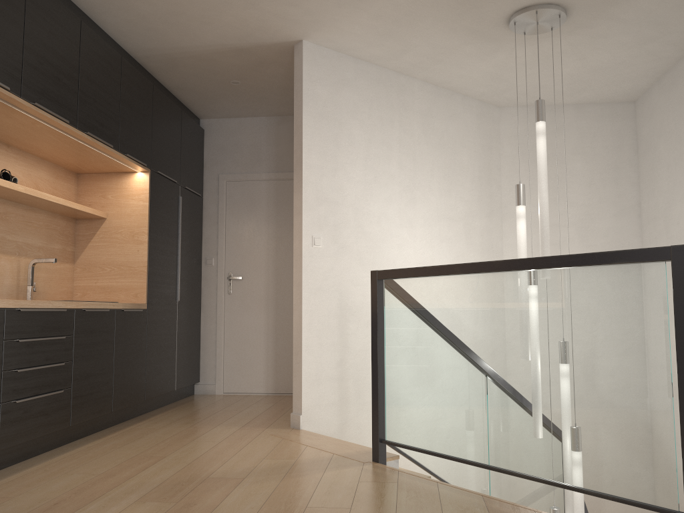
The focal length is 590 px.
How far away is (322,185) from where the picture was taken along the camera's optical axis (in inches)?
166

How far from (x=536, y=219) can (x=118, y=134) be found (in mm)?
3645

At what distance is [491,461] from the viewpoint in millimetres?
2548

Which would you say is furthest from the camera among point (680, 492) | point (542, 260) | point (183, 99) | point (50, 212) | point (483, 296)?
point (183, 99)

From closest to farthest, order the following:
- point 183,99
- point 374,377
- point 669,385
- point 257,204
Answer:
point 669,385 < point 374,377 < point 183,99 < point 257,204

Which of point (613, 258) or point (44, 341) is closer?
point (613, 258)

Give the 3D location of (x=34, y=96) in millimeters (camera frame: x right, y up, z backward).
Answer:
(-1660, 863, -3196)

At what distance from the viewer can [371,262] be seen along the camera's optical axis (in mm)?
4443

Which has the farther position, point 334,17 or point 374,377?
point 334,17

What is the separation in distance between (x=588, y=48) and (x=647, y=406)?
316 cm

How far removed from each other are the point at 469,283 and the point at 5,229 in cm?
299

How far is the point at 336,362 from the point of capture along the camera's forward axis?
164 inches

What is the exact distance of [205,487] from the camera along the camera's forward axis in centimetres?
265

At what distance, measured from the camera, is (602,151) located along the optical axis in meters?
5.46

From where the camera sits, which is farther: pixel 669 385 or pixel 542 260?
pixel 542 260

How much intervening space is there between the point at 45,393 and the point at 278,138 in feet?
10.9

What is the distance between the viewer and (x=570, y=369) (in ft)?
7.51

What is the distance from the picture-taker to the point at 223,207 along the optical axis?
5799 mm

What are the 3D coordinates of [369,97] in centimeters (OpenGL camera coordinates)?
(21, 122, -455)

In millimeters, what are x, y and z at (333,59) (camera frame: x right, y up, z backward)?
(-61, 1452, -4358)

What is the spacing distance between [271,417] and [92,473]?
5.51 feet

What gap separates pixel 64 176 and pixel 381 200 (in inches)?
95.1

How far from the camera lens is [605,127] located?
5.47m
